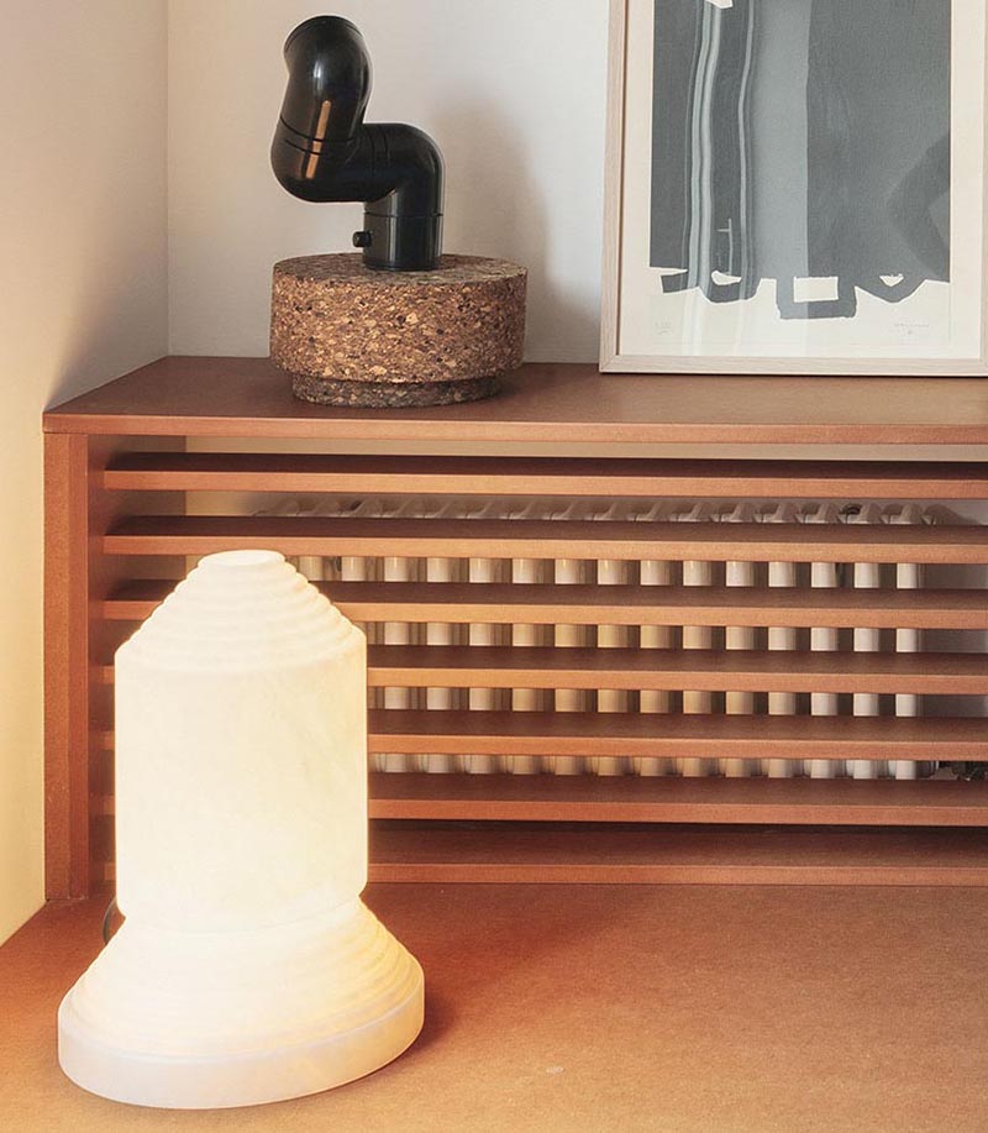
Measured in 3D, the distance from the white glass lamp at <241, 858> to the cork pedestal at <397, 330> is 57 centimeters.
Going straight from the lamp base at <241, 1012> to the spot at <141, 865> covers 13 centimeters.
Straight-line distance, the black sculpture at <357, 150> to the black pipe sculpture at <400, 242>: 9 centimeters.
The estimated depth of the lamp base at <241, 1012> from the camera is 176 centimeters.
The camera's distance to the black pipe sculpture at <400, 242> comes out to 221 centimeters.
